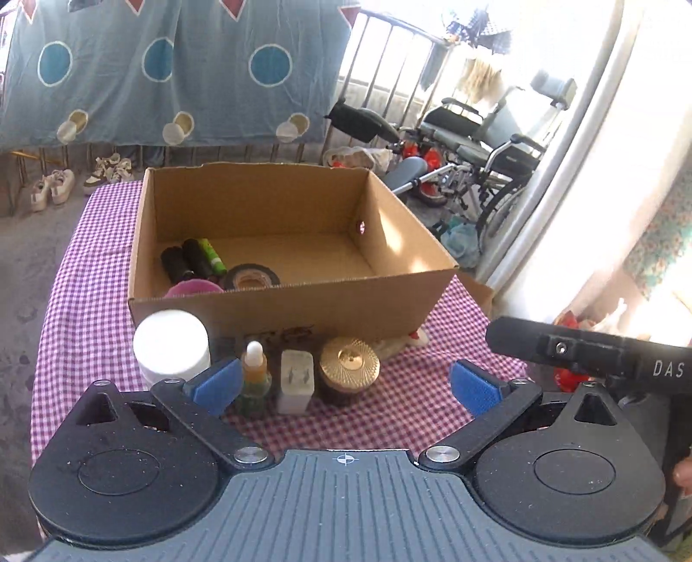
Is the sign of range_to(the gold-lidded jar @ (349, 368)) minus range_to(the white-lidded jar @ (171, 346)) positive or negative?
positive
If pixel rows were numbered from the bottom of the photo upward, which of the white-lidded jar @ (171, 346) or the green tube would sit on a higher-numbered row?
the green tube
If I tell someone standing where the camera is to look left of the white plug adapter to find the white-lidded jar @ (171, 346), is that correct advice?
yes
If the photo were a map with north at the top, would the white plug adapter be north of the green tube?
no
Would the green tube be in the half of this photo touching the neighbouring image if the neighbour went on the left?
yes
